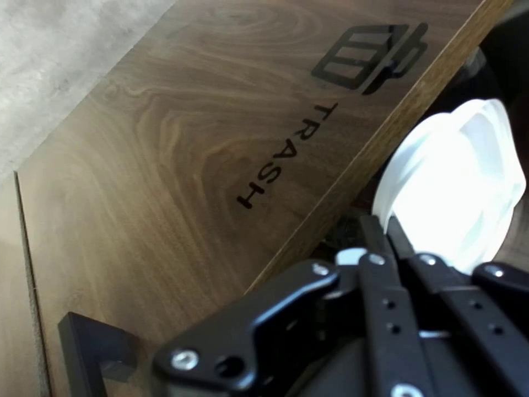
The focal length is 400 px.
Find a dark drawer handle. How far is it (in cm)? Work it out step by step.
Position in the image: (95, 352)
Edges: (63, 354), (138, 354)
Span in pixels = 138 − 63 = 75 px
Physical span ≈ 3.7 cm
Distance = focal length × physical span / span in pixels = 400 × 3.7 / 75 = 19.7 cm
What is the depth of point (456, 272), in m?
0.117
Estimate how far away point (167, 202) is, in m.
0.286
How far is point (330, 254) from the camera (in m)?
0.207
